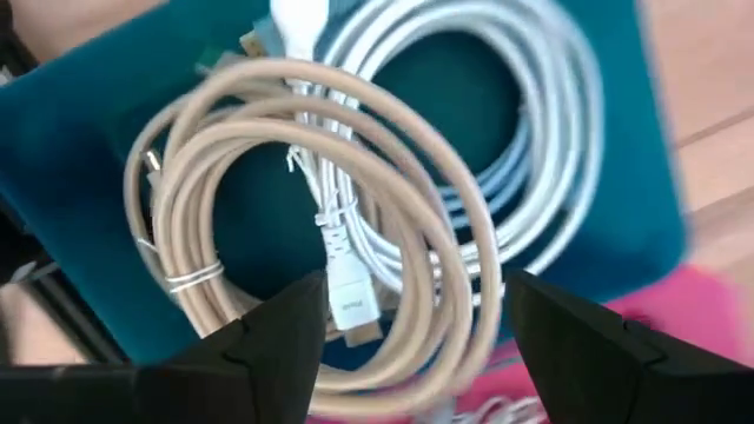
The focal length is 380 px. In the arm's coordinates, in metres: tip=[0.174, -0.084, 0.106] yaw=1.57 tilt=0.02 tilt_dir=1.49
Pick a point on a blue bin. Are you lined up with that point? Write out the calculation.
Blue bin: at (66, 205)
Where the gripper would land: (403, 226)
Gap right in the image ≈ -0.147 m
Gap up in the image ≈ 0.004 m
Image right, in the arm's axes = (cos(yaw), sin(yaw)) = (cos(1.57), sin(1.57)) = (0.001, 1.000)
Image up, in the arm's axes = (-sin(yaw), cos(yaw)) = (-1.000, 0.001)
Move = gap right × image right + gap up × image up = -0.147 × (0.001, 1.000) + 0.004 × (-1.000, 0.001) = (-0.004, -0.147) m
Target = tip + move = (0.174, -0.084) + (-0.004, -0.147) = (0.170, -0.231) m
Length of the move = √((-0.004)² + (-0.147)²) = 0.147 m
Lined up (within 0.02 m)? 0.147 ≥ 0.02, so no
